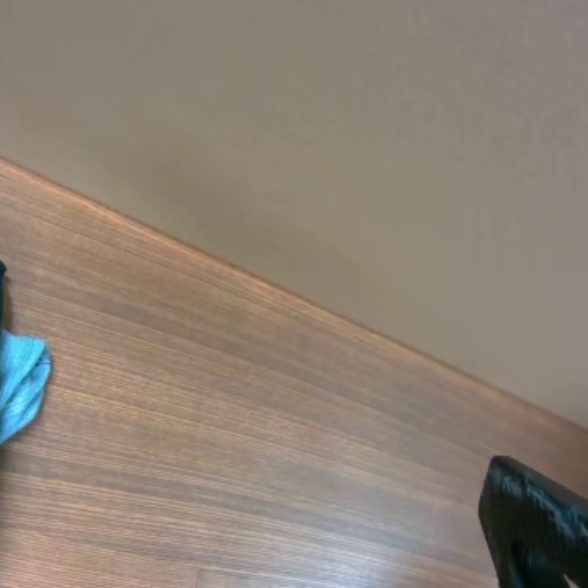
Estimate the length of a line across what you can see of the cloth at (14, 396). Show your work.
Actual size ≈ 7.3 cm
Edges: (3, 443), (29, 338)
Apparent size = √((29 − 3)² + (443 − 338)²) = 108 px
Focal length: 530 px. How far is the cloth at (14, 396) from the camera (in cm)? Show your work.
Distance = focal length × actual size ÷ apparent size = 530 × 7.3 ÷ 108 = 35.8 cm
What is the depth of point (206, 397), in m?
0.47
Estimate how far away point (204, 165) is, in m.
0.43
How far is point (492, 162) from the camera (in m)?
0.38
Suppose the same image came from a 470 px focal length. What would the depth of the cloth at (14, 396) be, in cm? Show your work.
Distance = focal length × actual size ÷ apparent size = 470 × 7.3 ÷ 108 = 31.8 cm
